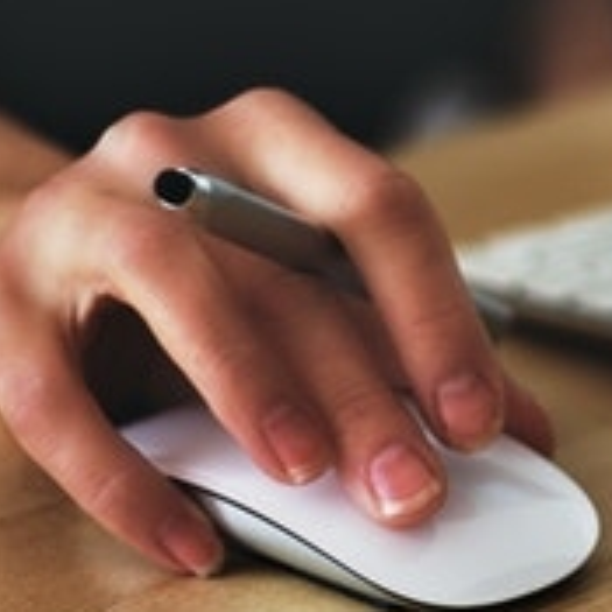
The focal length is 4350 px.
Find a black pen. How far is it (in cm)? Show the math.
Position in the image: (278, 232)
Edges: (152, 183), (505, 326)
Apparent size = sqrt((505 - 152)**2 + (326 - 183)**2) = 381 px
True size ~ 9.1 cm
Depth = focal length * true size / apparent size = 4350 * 9.1 / 381 = 103.9 cm
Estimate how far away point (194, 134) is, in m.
1.095
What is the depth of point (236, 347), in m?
1.037
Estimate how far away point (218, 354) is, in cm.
103.4
